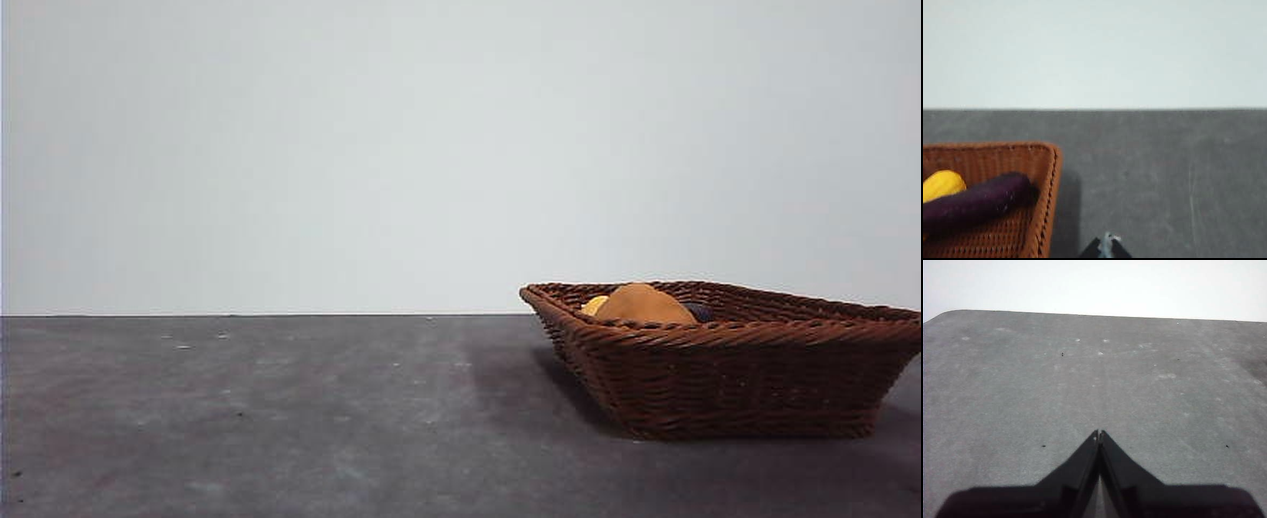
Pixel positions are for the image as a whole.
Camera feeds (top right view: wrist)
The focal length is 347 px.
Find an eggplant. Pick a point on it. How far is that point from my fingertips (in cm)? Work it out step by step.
Where the fingertips would meet: at (1108, 245), depth ≈ 13.4 cm
Eggplant: at (964, 204), depth ≈ 33.9 cm
Ahead = object depth − fingertip depth = 33.9 − 13.4 = 20.5 cm
Right of the fingertips ≈ -14.0 cm
Down from the fingertips ≈ 0.0 cm
Total distance = √(ahead² + right² + down²) = √(20.5² + (-14.0)² + 0.0²) = 24.8 cm
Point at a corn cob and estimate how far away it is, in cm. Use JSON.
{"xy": [933, 190], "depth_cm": 35.7}
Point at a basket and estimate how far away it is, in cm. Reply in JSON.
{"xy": [1044, 218], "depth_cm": 31.1}
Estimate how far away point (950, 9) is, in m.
0.624
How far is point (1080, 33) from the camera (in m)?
0.653
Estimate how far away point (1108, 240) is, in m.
0.123
